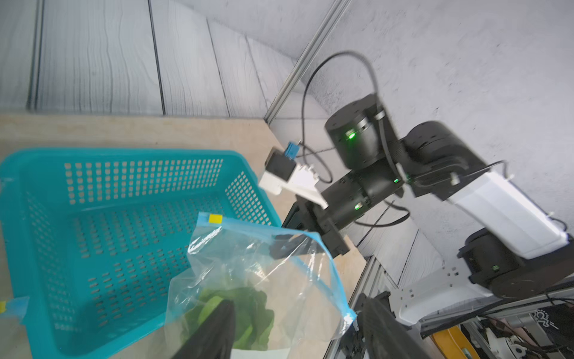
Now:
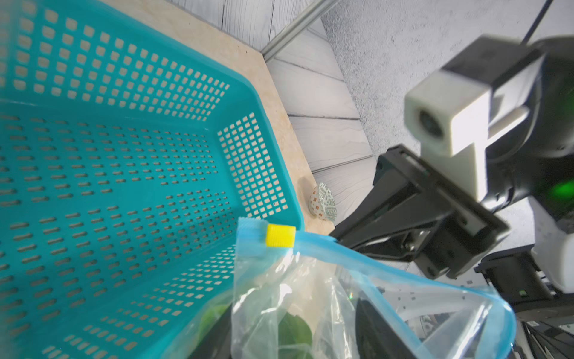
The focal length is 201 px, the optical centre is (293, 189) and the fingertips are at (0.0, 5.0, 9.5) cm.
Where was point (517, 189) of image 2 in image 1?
[369, 188]
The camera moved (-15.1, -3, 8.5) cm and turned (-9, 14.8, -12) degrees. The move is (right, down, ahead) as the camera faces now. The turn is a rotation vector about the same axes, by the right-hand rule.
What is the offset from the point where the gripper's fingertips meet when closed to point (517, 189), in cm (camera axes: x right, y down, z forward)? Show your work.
Match in image 1: (369, 188)
Lens distortion: small
Corrected for the turn = (369, 188) rotated by (9, -14.8, 12) degrees = (316, 167)
Disparity in x = 316 - 517 = -201 px
Pixels from centre = 316 - 293 = 23 px
Depth = (focal length × move right - pixels from centre × move ahead) / disparity = (201 × (-15.1) - 23 × 8.5) / (-201) = (-3035.1 - 195.5) / (-201) = -3230.6 / (-201) = 16.1 cm
Right of the camera = (x - centre x) × depth / focal length = (517 - 293) × 16.1 / 201 = 17.9 cm
Down from the camera = (y - centre y) × depth / focal length = (189 - 189) × 16.1 / 201 = 0.0 cm
From the fingertips = (right, down, depth) - fingertips = (17.9, 0.0, 16.1) - (0.0, 5.0, 9.5) = (17.9, -5.0, 6.6) cm
Between the fingers? no
